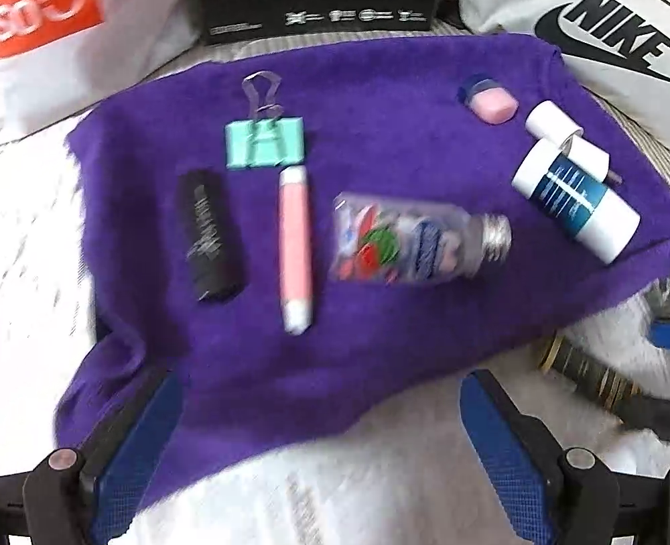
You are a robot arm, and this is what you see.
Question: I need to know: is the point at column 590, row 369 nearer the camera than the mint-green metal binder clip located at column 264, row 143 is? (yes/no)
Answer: yes

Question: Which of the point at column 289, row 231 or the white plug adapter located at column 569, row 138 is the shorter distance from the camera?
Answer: the point at column 289, row 231

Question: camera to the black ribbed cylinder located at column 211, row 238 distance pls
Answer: about 19.2 centimetres

